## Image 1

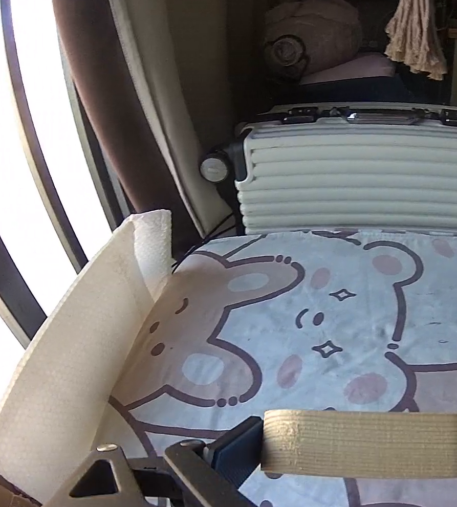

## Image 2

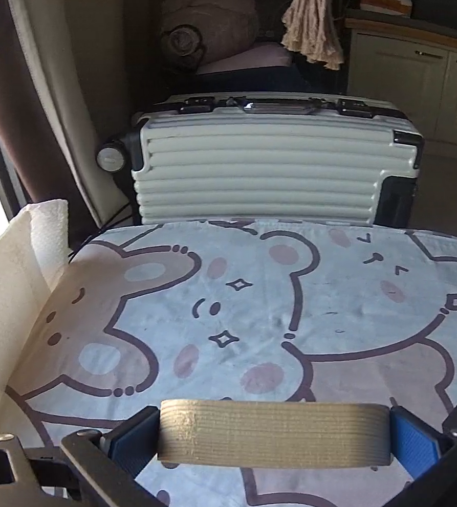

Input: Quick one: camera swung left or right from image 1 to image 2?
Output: right
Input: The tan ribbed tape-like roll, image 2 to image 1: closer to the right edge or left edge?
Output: right edge
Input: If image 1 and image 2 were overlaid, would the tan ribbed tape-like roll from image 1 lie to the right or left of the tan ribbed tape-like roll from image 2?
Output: right
